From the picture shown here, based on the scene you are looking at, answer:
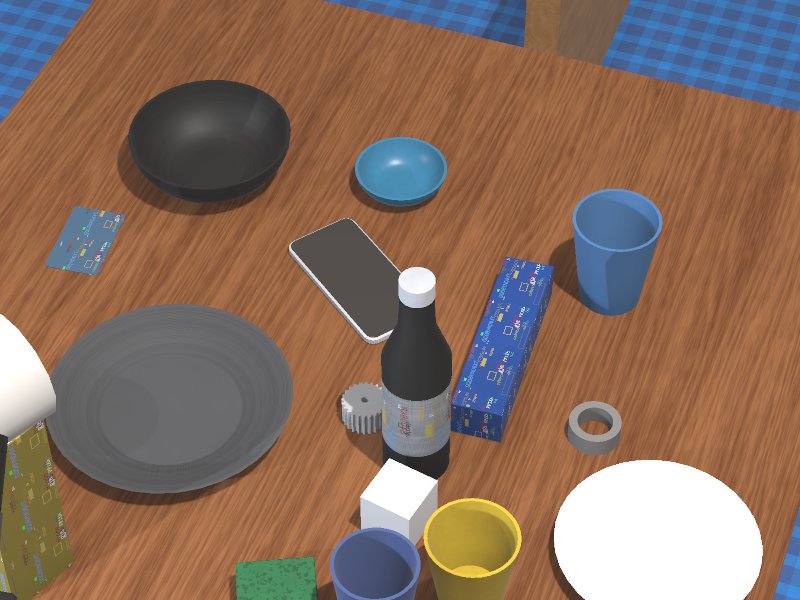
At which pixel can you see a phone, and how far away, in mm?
(352, 276), 1918 mm

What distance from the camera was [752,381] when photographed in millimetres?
1837

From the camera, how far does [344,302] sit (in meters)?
1.895

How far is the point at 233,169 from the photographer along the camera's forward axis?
202.7 centimetres

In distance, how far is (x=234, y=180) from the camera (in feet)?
6.614

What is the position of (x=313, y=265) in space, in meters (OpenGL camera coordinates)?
(-0.084, 0.033, -1.928)

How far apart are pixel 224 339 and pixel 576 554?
398 millimetres

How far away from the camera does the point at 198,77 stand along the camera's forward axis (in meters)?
2.131

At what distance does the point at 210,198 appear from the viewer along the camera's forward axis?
1950 millimetres

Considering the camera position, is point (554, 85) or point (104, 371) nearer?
point (104, 371)

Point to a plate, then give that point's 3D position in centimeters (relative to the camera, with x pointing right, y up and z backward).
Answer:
(169,398), at (-21.1, -9.0, -181.9)

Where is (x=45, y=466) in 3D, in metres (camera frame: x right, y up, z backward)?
(-0.284, -0.133, -1.593)

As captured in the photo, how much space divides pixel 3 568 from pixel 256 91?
62.4cm

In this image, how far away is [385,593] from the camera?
1651 mm

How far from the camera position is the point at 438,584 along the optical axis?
5.364ft

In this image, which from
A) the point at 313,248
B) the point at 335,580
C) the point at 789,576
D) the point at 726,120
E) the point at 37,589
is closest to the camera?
the point at 335,580

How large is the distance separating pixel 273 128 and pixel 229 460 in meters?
0.420

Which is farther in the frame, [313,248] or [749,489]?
[313,248]

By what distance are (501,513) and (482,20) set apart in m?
1.844
